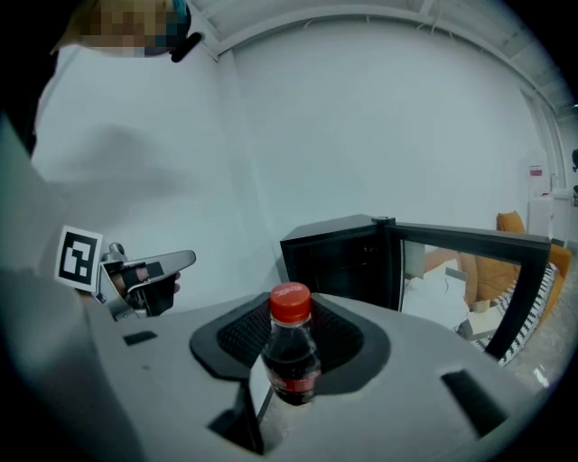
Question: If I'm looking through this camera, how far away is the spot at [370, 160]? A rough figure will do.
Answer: Approx. 26in.

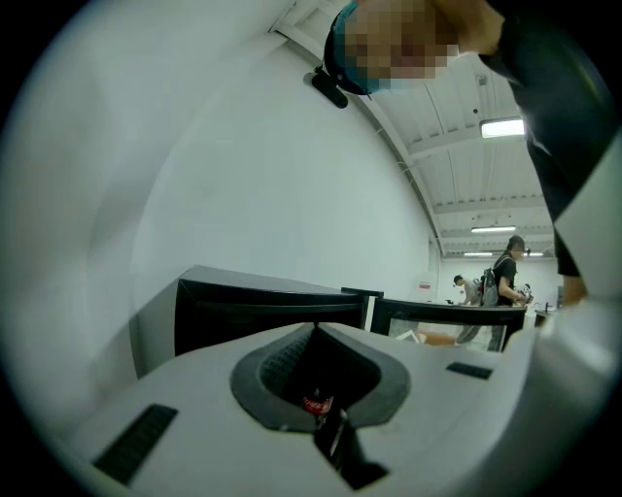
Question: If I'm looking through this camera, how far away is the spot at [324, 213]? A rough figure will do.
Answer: Approx. 29in.

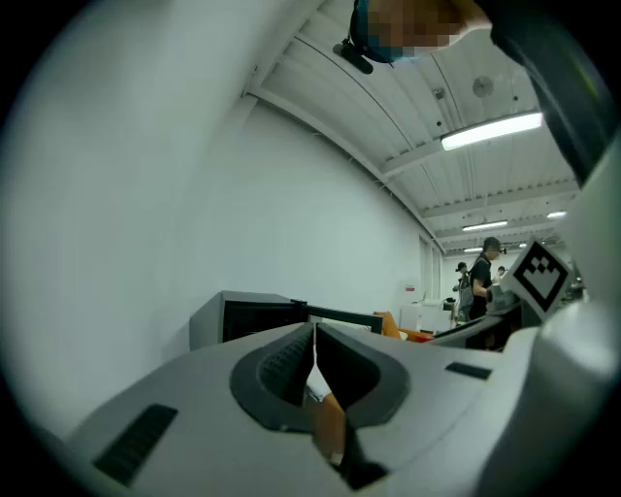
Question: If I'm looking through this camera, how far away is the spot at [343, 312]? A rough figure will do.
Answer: Approx. 23in.

